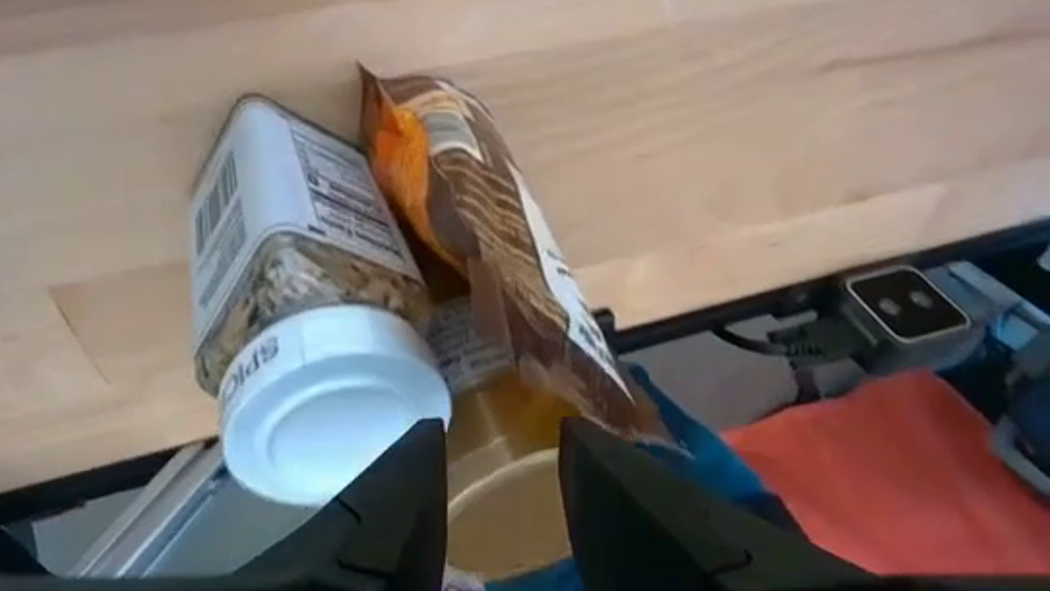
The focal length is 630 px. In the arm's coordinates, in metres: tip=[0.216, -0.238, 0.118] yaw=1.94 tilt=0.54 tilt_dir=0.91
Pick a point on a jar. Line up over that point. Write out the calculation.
Jar: at (318, 373)
Where the gripper would land: (410, 256)
Offset right in the image ≈ -0.026 m
Offset up in the image ≈ 0.011 m, after correcting for the viewing angle (in raw pixels, the point is below the landing spot)
Image right, in the arm's axes = (cos(yaw), sin(yaw)) = (cos(1.94), sin(1.94)) = (-0.361, 0.933)
Image up, in the arm's axes = (-sin(yaw), cos(yaw)) = (-0.933, -0.361)
Move = offset right · image right + offset up · image up = -0.026 · (-0.361, 0.933) + 0.011 · (-0.933, -0.361) = (-0.001, -0.028) m
Goal = tip + move = (0.216, -0.238) + (-0.001, -0.028) = (0.215, -0.266) m
Distance to move = √((-0.001)² + (-0.028)²) = 0.028 m
Lined up before moving (within 0.02 m)? 0.028 ≥ 0.02, so no
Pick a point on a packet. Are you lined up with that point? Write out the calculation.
Packet: at (446, 173)
Where the gripper would land: (410, 256)
Offset right in the image ≈ 0.010 m
Offset up in the image ≈ 0.019 m
Image right, in the arm's axes = (cos(yaw), sin(yaw)) = (cos(1.94), sin(1.94)) = (-0.361, 0.933)
Image up, in the arm's axes = (-sin(yaw), cos(yaw)) = (-0.933, -0.361)
Move = offset right · image right + offset up · image up = 0.010 · (-0.361, 0.933) + 0.019 · (-0.933, -0.361) = (-0.021, 0.002) m
Goal = tip + move = (0.216, -0.238) + (-0.021, 0.002) = (0.195, -0.236) m
Distance to move = √((-0.021)² + 0.002²) = 0.021 m
Lined up (within 0.02 m)? 0.021 ≥ 0.02, so no
